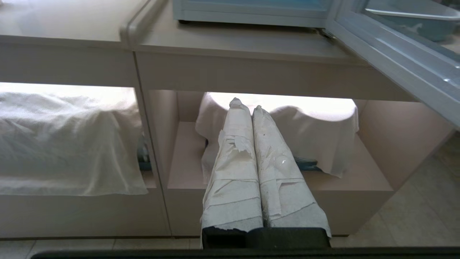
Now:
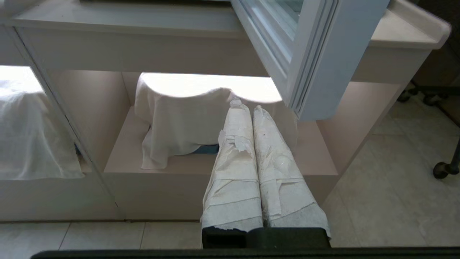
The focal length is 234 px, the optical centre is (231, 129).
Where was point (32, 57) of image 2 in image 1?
[139, 78]
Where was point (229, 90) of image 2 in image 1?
[296, 108]
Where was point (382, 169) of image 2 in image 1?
[415, 184]
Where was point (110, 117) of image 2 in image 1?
[171, 134]
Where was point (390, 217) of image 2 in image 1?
[430, 233]
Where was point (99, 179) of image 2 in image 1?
[161, 195]
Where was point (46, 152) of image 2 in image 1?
[113, 168]
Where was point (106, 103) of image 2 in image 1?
[170, 120]
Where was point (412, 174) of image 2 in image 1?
[445, 190]
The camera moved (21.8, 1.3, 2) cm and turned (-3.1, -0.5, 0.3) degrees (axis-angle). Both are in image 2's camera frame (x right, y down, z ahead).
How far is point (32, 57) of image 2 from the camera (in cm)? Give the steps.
In image 1: (139, 78)
Lens distortion: small
Without the rotation = (139, 78) rotated by (3.1, 0.5, -0.3) degrees = (140, 65)
Disparity in x = 140 - 32 = 108 px
Pixels from centre = 140 - 231 = -91 px
Depth = (focal length * move right - pixels from centre * move ahead) / disparity = (234 * 21.8 - (-91) * 2) / 108 = (5101.2 - (-182)) / 108 = 5283.2 / 108 = 48.9 cm
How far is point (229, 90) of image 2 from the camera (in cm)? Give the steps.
In image 1: (296, 108)
Lens distortion: small
Without the rotation = (296, 108) rotated by (3.1, 0.5, -0.3) degrees = (298, 95)
Disparity in x = 298 - 229 = 69 px
Pixels from centre = 298 - 231 = 67 px
Depth = (focal length * move right - pixels from centre * move ahead) / disparity = (234 * 21.8 - 67 * 2) / 69 = (5101.2 - 134) / 69 = 4967.2 / 69 = 72.0 cm
